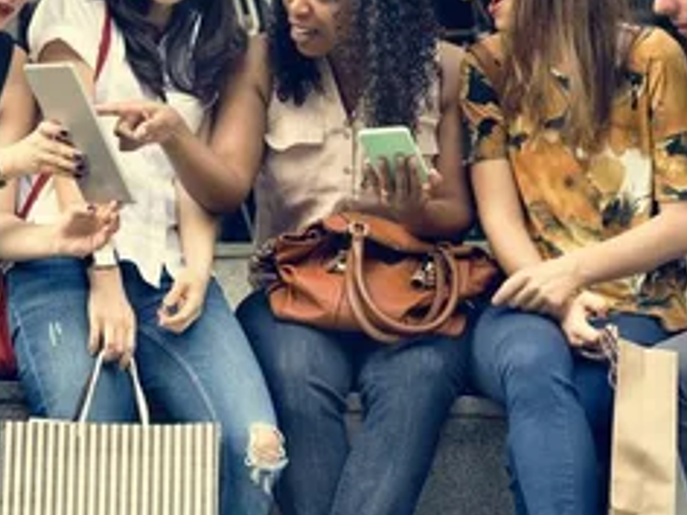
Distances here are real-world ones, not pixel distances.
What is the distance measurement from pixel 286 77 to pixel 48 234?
2.09 feet

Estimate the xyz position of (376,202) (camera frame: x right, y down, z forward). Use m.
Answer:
(0.07, -0.11, 6.38)

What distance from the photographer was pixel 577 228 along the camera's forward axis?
20.7 ft

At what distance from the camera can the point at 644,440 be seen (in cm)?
588

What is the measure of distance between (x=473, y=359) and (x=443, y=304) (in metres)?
0.13

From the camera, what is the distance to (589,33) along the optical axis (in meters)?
6.34

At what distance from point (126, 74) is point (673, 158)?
1.13 m

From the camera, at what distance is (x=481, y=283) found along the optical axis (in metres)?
6.31

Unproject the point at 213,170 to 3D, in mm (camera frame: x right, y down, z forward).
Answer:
(-263, -178, 6306)

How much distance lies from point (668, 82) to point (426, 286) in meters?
0.64

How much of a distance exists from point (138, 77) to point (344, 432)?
0.85 metres

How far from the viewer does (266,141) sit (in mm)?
6494

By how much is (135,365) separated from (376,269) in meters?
0.53

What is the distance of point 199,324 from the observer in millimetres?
6242

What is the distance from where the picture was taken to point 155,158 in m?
6.40

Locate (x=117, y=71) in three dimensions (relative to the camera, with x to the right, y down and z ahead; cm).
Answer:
(-47, -38, 640)

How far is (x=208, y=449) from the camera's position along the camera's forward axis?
590 cm

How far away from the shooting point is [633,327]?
6.28 meters
